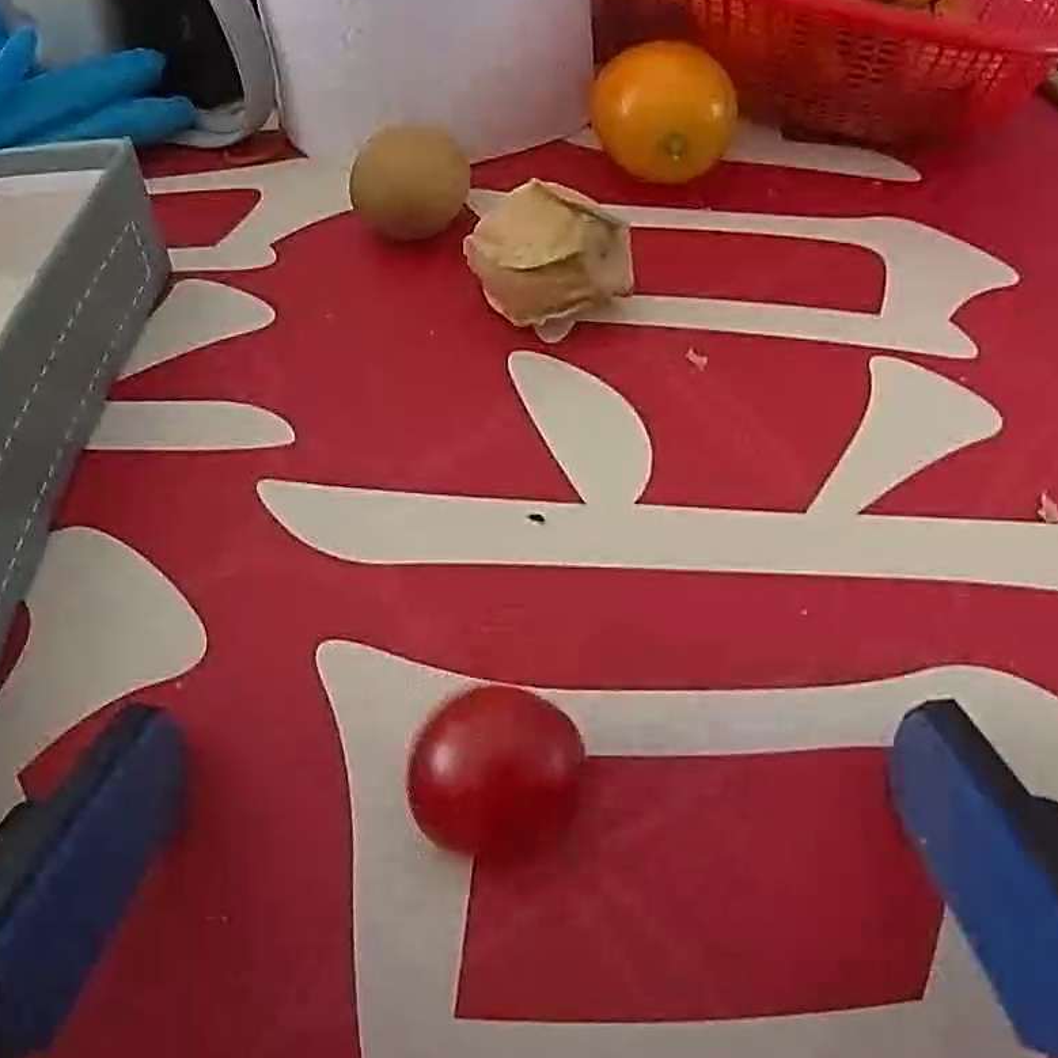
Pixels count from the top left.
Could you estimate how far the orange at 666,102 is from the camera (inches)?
6.6 in
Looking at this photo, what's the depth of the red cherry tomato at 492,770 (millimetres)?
96 mm
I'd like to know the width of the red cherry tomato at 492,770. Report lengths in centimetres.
2.1 cm
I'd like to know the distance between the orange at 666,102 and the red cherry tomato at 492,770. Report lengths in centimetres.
14.0 cm
